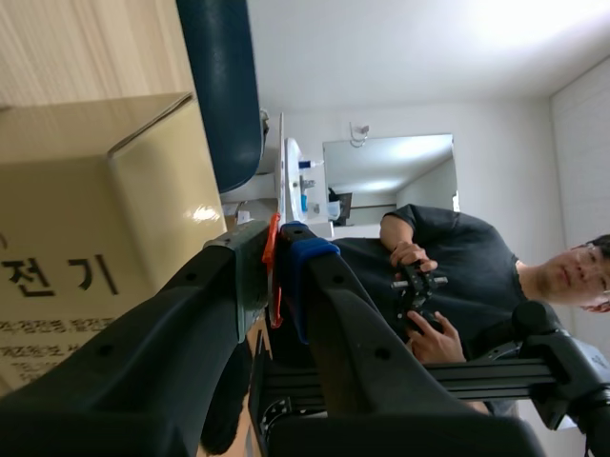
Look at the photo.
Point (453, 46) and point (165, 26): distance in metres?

1.89

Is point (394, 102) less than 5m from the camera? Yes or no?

yes

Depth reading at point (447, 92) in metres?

2.48

